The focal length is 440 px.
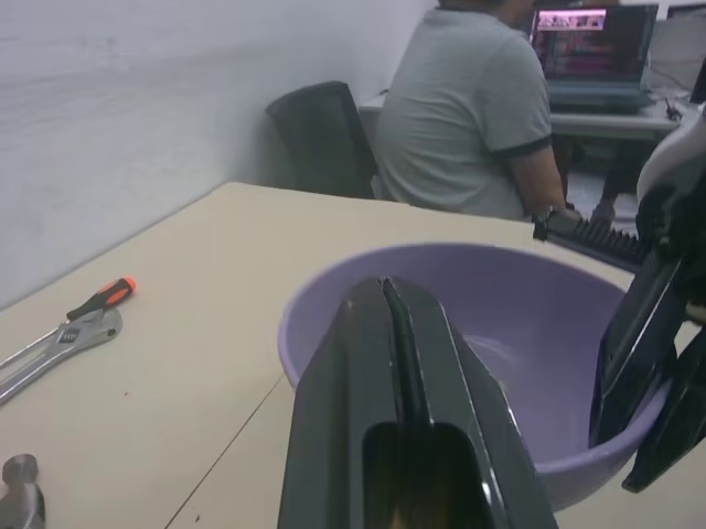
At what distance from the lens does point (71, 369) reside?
0.418m

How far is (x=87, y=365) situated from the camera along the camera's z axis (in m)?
0.422

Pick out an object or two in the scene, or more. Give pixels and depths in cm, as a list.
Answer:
- grey shirt (463, 109): 84.4 cm

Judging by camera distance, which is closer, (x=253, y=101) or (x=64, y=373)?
(x=64, y=373)

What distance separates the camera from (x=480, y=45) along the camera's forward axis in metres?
0.802

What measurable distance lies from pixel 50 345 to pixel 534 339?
44.2 cm

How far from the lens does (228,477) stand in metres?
0.307

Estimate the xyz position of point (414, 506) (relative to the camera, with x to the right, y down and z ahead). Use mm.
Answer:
(9, 36, 65)

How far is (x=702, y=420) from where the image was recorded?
0.110m

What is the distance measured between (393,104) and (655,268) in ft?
2.846

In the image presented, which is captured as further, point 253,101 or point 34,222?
point 253,101

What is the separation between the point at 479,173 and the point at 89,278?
71.9cm

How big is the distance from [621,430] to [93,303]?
50.7 cm

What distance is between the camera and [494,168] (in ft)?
2.924

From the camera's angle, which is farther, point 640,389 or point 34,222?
point 34,222

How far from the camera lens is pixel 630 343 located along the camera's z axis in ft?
0.399

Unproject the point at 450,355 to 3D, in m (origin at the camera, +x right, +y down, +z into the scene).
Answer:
(0.015, 0.014, 0.067)

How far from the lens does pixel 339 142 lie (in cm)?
98.1
